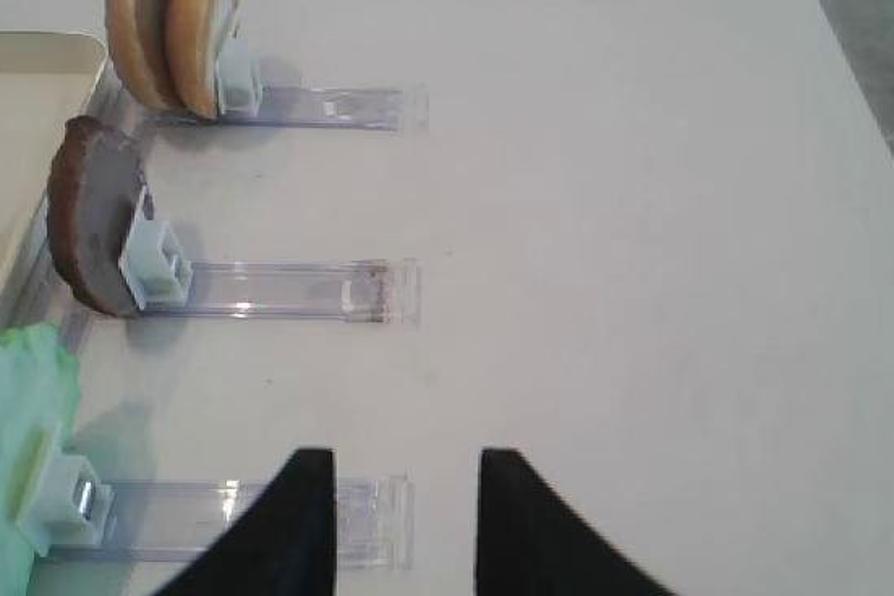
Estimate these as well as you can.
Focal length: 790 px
If I slice the image with a vertical cut through the gripper, which piece, left or right, would not contain the bun halves near 174,41?
Right
If this photo were cut into a left photo and a right photo, which one, left or right, would the bun halves near 174,41 mostly be missing from?
Right
If someone viewed this photo upside down, would the meat patty near 93,217 look higher than the bun halves near 174,41 to them?
Yes
